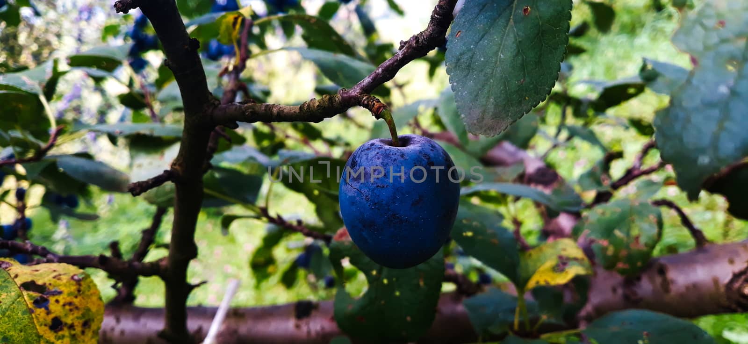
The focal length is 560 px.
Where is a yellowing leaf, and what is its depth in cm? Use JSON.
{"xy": [553, 264], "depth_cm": 23.5}
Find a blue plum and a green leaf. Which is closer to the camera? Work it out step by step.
Blue plum: at (399, 199), depth ≈ 15.1 cm
Green leaf: at (533, 194), depth ≈ 24.2 cm
Comparison: 15.1 < 24.2
Answer: blue plum
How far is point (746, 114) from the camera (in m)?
0.144
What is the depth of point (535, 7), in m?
0.133
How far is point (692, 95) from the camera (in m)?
0.151
